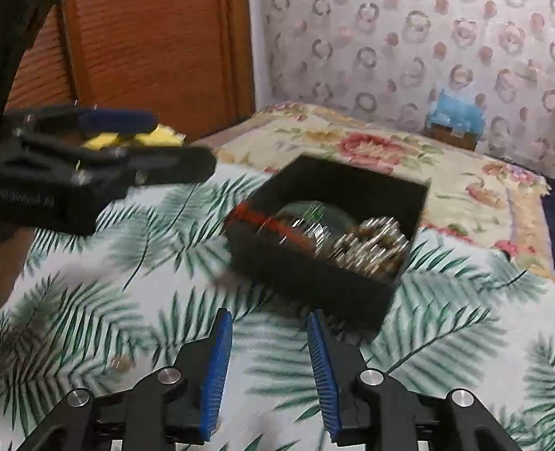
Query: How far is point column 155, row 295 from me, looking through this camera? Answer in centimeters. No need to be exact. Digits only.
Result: 24
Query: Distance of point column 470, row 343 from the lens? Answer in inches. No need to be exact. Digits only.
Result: 7
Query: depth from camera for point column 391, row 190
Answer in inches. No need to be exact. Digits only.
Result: 10
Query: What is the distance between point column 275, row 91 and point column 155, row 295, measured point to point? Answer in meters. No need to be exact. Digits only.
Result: 2.30
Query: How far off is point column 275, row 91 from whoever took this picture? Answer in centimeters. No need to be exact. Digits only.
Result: 225
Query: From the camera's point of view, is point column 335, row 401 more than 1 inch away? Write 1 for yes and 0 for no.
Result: 1
